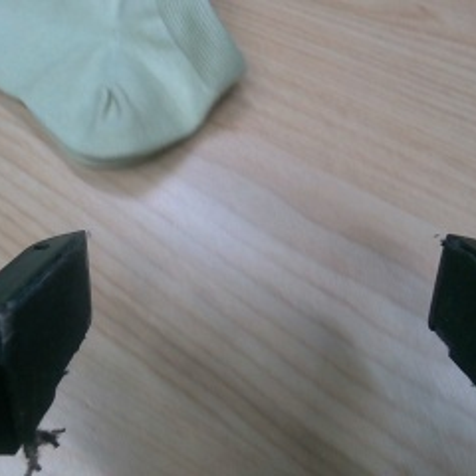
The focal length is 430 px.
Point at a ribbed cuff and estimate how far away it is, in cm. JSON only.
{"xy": [207, 46], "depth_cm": 16.3}
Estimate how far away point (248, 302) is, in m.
0.130
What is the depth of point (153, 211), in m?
0.143
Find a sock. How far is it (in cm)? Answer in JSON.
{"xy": [119, 68], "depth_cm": 16.2}
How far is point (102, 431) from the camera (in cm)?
11.5
